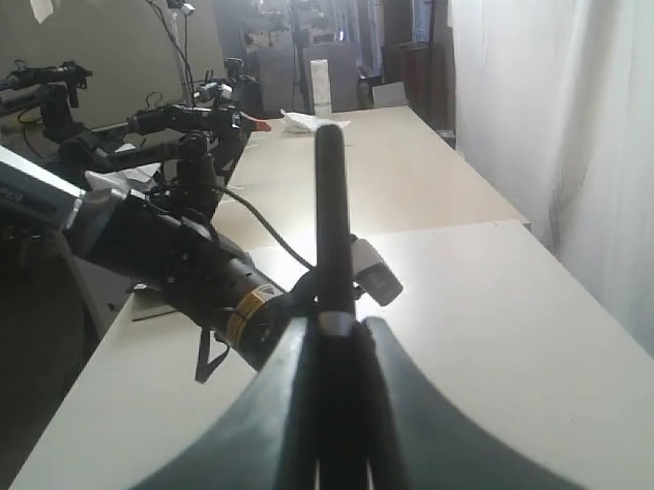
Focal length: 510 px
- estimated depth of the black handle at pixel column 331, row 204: 0.130 meters
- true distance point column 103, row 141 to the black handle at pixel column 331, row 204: 1.362 meters
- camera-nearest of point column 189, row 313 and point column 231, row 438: point column 231, row 438
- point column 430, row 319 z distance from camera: 0.776 meters
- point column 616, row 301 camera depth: 0.959 meters
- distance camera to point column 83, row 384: 0.729 meters
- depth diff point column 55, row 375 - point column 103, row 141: 0.803 meters
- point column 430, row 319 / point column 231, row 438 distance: 0.727 meters
